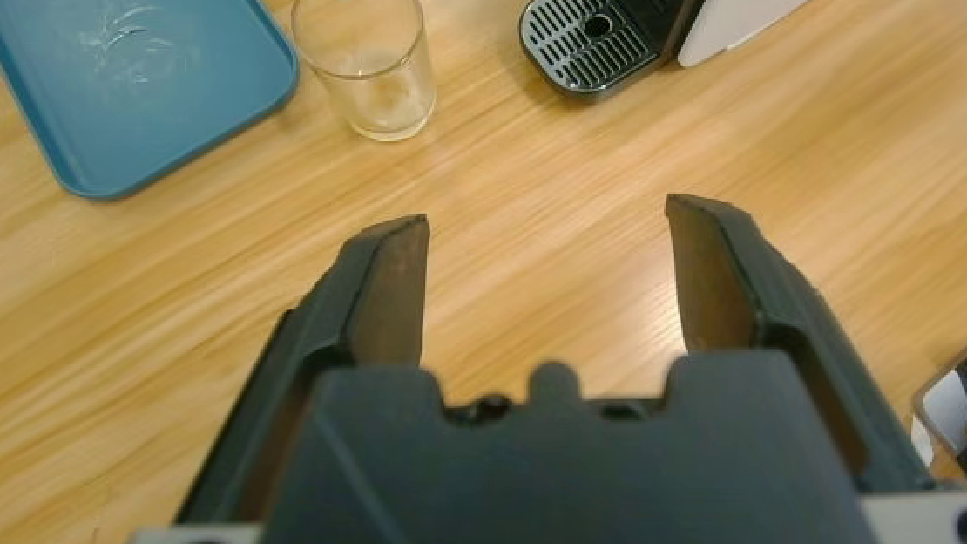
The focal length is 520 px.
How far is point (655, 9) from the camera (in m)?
0.332
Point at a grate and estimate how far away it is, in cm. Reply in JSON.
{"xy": [586, 46], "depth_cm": 35.8}
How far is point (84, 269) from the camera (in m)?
0.324
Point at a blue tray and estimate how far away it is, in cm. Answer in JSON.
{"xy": [136, 49], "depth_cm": 36.0}
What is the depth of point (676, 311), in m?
0.340
